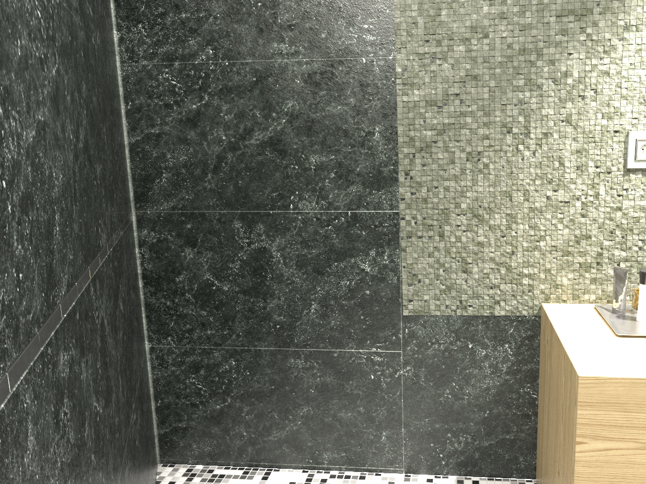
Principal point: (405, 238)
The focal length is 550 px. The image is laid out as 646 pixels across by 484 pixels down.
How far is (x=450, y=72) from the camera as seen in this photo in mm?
1939

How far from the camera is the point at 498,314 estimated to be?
208cm

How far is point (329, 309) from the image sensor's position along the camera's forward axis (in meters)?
2.14

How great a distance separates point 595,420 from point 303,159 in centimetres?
131

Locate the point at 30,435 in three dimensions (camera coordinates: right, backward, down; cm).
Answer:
(-48, -71, 25)

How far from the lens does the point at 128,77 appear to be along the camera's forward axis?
80.7 inches

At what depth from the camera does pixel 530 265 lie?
2.03m

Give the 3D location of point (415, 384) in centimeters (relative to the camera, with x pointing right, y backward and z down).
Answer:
(4, -216, 57)

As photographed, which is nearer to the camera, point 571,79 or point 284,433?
point 571,79

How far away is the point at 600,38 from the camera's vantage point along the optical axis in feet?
6.15

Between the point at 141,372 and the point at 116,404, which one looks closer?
the point at 116,404

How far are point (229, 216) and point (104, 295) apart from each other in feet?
2.61

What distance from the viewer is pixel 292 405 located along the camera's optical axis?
223 centimetres

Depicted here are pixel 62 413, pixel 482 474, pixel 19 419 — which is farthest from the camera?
pixel 482 474

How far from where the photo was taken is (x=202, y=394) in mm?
2252

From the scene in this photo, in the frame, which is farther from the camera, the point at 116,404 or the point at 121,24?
the point at 121,24

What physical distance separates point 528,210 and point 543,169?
16cm

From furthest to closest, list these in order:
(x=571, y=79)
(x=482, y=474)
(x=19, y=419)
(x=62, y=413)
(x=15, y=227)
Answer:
(x=482, y=474)
(x=571, y=79)
(x=62, y=413)
(x=15, y=227)
(x=19, y=419)

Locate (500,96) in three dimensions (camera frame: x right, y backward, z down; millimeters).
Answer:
(334, -1937, -496)

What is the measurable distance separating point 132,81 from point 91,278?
1.13 metres

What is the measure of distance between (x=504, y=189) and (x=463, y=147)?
0.21 metres

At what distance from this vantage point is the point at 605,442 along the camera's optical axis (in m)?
1.45

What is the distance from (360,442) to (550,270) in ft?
3.36
